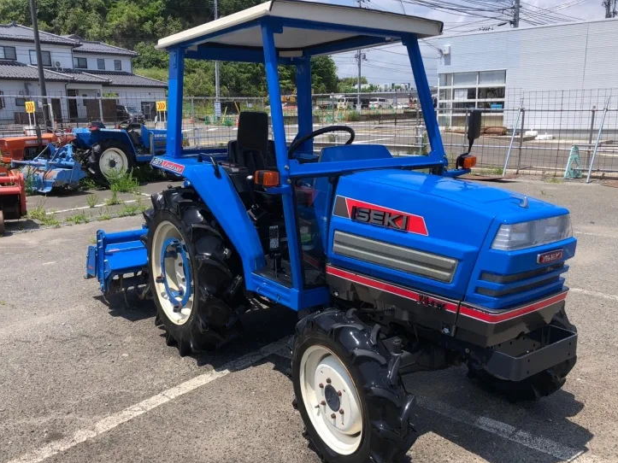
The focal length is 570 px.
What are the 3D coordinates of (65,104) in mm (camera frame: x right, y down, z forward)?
(-10404, -5420, 24347)

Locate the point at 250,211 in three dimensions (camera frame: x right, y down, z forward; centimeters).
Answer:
(-40, -14, 390)

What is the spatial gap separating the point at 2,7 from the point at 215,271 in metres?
74.8

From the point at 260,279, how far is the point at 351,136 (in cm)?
130

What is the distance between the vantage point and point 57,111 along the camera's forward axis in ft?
85.1

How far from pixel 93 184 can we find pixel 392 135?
7.18 metres

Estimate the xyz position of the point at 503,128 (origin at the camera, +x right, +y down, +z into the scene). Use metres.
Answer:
(7.32, -3.88, 21.42)

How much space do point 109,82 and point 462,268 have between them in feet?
152

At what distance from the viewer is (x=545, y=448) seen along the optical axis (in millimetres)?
2965

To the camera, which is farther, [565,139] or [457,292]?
[565,139]

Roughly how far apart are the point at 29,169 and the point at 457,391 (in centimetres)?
1015

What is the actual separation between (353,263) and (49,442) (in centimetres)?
192

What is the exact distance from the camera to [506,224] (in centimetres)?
250

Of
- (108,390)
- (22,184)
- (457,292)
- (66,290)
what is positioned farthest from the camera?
(22,184)

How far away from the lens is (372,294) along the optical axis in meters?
2.96

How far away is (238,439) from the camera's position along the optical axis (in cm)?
307

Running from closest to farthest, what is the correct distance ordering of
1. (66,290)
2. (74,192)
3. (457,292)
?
(457,292), (66,290), (74,192)

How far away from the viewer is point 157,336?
446 cm

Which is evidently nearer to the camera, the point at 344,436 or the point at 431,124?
the point at 344,436

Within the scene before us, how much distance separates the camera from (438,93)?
26.1 m

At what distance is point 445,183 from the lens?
9.87ft

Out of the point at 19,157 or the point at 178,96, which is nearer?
the point at 178,96

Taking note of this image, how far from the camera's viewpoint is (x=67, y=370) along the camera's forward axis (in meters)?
3.91
